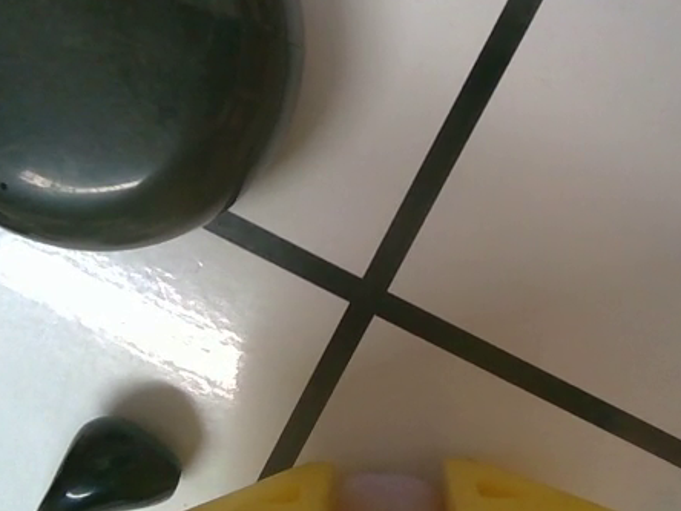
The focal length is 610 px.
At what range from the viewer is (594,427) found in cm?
8.7

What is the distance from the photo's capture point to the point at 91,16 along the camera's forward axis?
66 mm

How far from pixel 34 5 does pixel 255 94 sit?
0.025 metres

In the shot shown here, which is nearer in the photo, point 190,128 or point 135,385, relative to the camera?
point 190,128

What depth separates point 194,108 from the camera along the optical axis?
2.69 inches

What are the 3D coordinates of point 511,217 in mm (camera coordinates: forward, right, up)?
(82, 23, 5)

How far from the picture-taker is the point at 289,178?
8.4 cm

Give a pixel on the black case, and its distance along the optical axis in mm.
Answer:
(69, 63), 68 mm

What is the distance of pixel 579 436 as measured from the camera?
0.088m

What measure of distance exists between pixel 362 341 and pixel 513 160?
1.30 inches

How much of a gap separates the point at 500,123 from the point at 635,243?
25 mm

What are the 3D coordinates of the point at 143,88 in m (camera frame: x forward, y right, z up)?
(0.068, -0.021, 0.018)

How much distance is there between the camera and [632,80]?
7.6cm

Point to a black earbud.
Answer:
[100, 485]

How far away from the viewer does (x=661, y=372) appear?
0.275 ft

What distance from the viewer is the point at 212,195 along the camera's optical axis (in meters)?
0.071

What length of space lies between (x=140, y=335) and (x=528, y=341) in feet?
0.188

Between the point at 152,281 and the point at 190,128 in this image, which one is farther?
the point at 152,281

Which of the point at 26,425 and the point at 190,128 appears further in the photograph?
the point at 26,425
